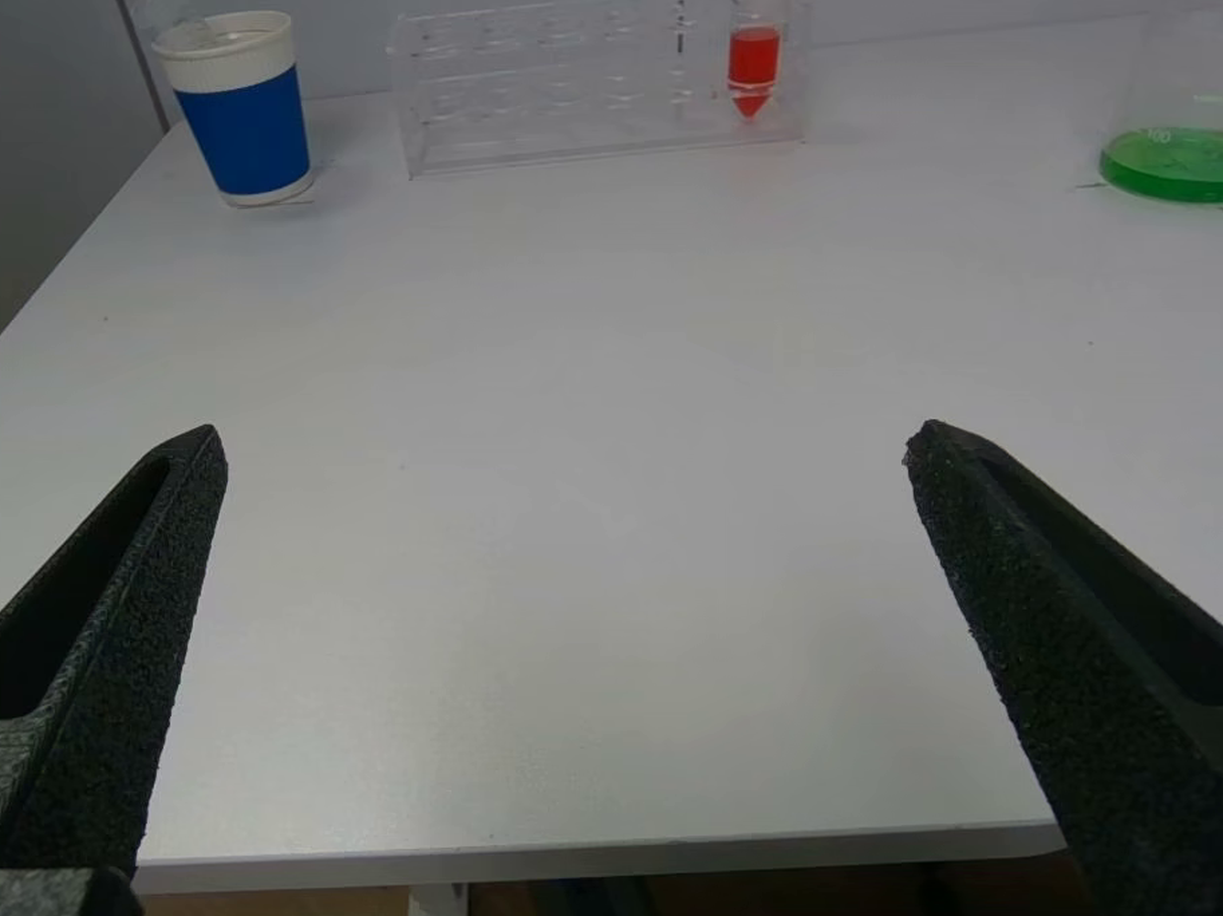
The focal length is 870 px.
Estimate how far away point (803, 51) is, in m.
0.538
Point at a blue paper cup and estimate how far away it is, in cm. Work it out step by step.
Position in the image: (227, 54)
Opposite edges: (187, 117), (301, 101)
Span in the image = sqrt((301 - 187)**2 + (117 - 101)**2) = 115 px
Actual span ~ 6.4 cm
Distance from the camera = focal length * actual span / span in the image = 870 * 6.4 / 115 = 48.4 cm
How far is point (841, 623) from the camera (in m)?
0.250
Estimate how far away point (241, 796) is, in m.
0.232
